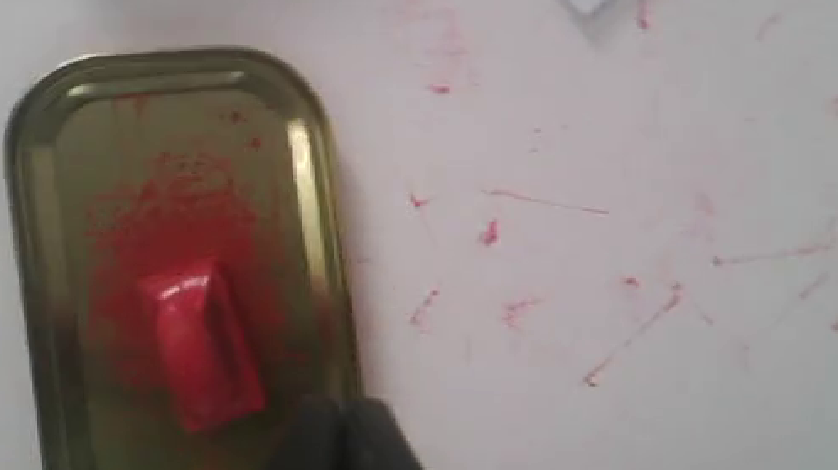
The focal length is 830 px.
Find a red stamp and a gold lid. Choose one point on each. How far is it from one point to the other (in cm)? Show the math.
Red stamp: pixel (199, 342), depth ≈ 20.5 cm
Gold lid: pixel (78, 130), depth ≈ 22.6 cm
Difference in the image plane ≈ 6.7 cm
Depth difference = 22.6 - 20.5 = 2.1 cm
Distance = √(difference in the image plane² + depth difference²) = √(6.7² + 2.1²) = 7.0 cm
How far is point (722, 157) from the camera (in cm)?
26.1
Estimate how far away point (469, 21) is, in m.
0.252
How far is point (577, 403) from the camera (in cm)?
25.1
